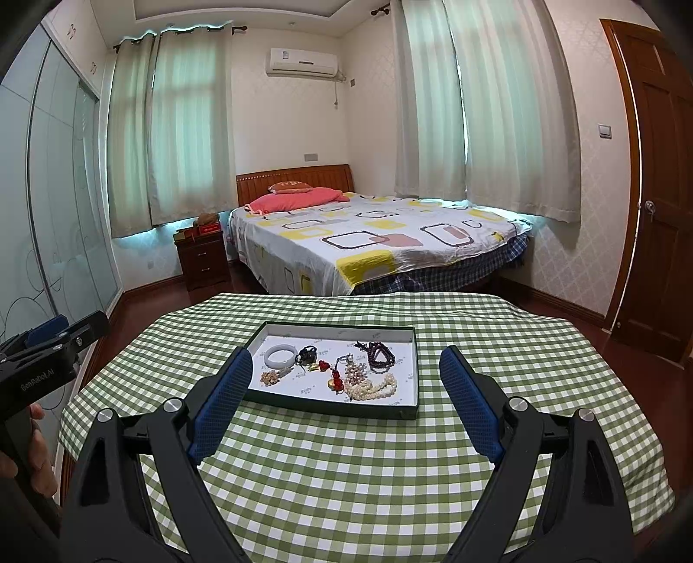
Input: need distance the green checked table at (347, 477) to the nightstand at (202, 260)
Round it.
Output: It's about 2.30 metres.
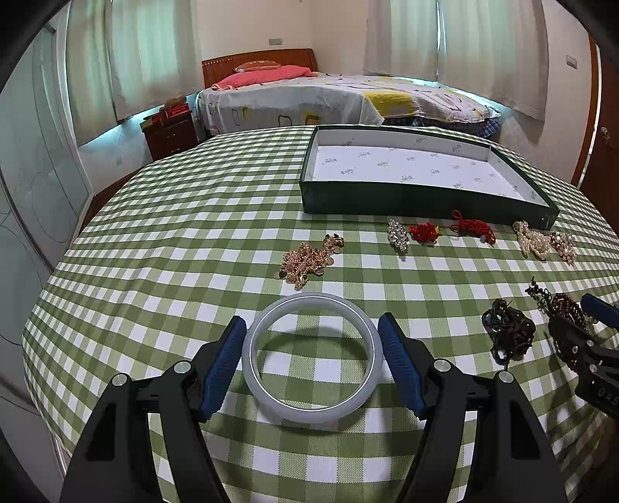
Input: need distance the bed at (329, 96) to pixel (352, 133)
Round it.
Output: It's about 0.39 metres.
